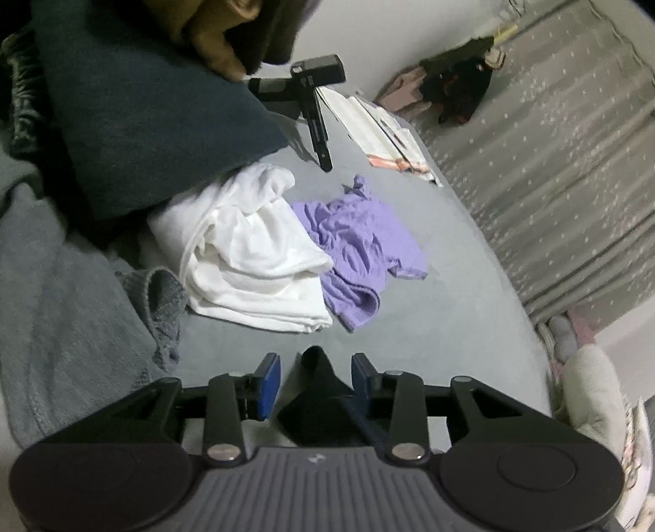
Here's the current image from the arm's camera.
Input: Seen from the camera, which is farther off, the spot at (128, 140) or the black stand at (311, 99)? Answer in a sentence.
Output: Between the spot at (128, 140) and the black stand at (311, 99), the more distant from the lens is the black stand at (311, 99).
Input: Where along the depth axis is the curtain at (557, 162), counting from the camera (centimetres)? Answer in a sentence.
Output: Measured from the camera, the curtain at (557, 162) is 176 centimetres away.
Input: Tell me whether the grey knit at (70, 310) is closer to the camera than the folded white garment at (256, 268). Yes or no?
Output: Yes
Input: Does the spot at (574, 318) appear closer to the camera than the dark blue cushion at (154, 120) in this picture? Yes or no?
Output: No
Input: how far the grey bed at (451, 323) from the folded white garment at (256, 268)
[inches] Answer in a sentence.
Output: The grey bed at (451, 323) and the folded white garment at (256, 268) sit about 16 inches from each other.
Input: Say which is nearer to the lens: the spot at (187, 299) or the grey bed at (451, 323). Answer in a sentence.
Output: Weighing the spot at (187, 299) against the grey bed at (451, 323) for camera distance, the nearer is the spot at (187, 299).
